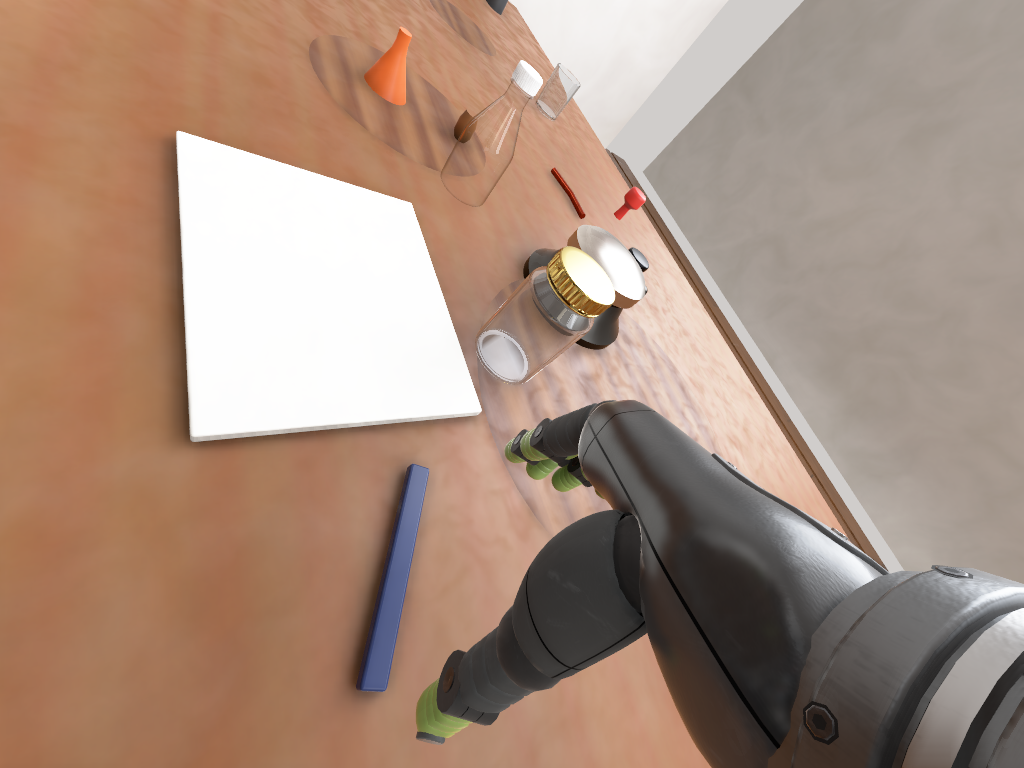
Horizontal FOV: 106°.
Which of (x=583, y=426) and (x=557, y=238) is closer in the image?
(x=583, y=426)

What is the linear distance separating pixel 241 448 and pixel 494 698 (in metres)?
0.203

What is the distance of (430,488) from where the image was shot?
28.9 cm

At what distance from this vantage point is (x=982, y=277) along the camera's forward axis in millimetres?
2774

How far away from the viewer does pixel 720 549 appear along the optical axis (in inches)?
2.78

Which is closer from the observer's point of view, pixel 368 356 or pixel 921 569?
pixel 368 356

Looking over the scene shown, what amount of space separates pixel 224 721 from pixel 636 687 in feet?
0.918

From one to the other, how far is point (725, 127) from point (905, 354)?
2767 millimetres

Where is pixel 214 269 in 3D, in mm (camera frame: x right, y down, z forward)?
(-204, -78, 264)

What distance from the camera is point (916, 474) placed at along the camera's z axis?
9.983ft

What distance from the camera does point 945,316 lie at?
114.58 inches

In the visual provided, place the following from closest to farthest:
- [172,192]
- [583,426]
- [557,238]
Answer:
[583,426] < [172,192] < [557,238]

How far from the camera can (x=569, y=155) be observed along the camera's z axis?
0.894 meters

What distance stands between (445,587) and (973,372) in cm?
426.5

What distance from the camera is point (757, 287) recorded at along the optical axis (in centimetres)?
383.6

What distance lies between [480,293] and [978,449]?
4.201 meters

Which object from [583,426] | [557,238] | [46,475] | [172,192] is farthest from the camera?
[557,238]

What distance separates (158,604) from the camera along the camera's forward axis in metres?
0.181

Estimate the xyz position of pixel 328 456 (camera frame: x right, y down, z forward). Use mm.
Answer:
(-122, 48, 258)

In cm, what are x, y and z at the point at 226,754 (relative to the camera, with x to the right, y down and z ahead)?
(-12.6, 16.4, 17.1)

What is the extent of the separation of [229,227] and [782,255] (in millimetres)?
4521

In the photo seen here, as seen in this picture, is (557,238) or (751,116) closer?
(557,238)

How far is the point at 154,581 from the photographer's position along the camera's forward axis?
18.4cm
